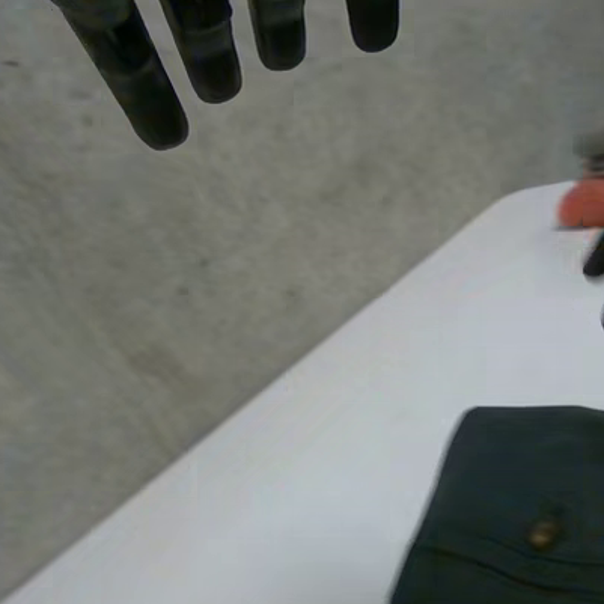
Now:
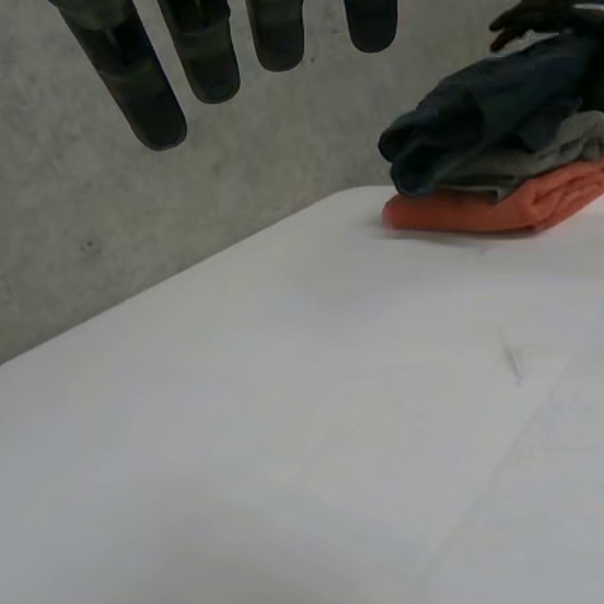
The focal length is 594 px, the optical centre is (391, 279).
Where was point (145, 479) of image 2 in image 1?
[402, 509]
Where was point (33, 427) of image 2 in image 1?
[285, 466]
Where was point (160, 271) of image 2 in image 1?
[352, 307]
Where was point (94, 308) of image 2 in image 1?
[302, 349]
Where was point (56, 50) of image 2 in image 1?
[239, 126]
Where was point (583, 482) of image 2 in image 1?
out of view
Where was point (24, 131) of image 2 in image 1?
[226, 203]
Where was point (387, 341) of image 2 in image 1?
[603, 349]
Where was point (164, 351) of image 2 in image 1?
[380, 384]
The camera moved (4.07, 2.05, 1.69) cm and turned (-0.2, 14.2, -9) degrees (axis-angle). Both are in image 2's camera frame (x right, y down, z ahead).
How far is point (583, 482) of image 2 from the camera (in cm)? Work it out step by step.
Same point in image 1: out of view, so can't triangulate
Depth by eye ≈ 30.0 cm
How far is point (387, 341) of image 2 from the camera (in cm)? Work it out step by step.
Same point in image 1: (603, 349)
Lens distortion: small
Corrected for the turn = (603, 349) rotated by (0.2, -14.2, 9) degrees = (436, 363)
Shift in x = 436 − 387 = 49 px
Pixels from centre = 436 − 391 = 45 px
Depth = (focal length × move right − pixels from centre × move ahead) / shift = (594 × 4.07 − 45 × 1.69) / 49 = (2417.58 − 76.05) / 49 = 2341.53 / 49 = 47.8 cm
